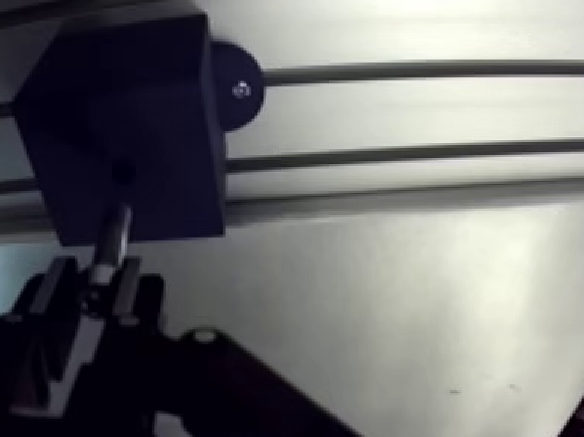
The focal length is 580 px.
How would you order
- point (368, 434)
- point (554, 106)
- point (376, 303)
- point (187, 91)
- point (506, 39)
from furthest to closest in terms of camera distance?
1. point (368, 434)
2. point (376, 303)
3. point (554, 106)
4. point (506, 39)
5. point (187, 91)

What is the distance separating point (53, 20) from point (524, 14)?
0.230 meters

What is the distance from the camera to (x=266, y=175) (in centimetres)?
31.4

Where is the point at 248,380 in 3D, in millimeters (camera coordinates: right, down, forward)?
(-8, 32, 113)

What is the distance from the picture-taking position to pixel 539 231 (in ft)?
1.117

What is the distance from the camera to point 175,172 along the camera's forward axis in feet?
0.734

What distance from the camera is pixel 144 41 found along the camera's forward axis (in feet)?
0.756

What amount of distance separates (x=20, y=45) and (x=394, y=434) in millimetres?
425

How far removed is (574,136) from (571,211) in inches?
1.96

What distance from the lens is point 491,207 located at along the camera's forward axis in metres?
0.323

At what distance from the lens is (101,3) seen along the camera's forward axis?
24.6 cm

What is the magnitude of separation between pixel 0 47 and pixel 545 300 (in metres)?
0.378

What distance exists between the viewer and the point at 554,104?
0.968 feet

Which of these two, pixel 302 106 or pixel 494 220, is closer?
pixel 302 106

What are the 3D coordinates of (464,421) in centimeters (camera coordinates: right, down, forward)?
(15.7, 17.7, 47.6)

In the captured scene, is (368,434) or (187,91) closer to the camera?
(187,91)

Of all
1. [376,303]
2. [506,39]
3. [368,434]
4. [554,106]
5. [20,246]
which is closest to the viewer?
[506,39]

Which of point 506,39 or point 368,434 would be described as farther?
point 368,434

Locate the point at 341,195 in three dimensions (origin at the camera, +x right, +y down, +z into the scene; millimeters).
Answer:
(28, -13, 326)

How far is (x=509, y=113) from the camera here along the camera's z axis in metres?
0.297

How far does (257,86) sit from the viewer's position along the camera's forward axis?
267 millimetres

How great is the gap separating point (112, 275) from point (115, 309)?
0.111 feet

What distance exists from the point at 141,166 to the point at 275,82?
0.303 ft
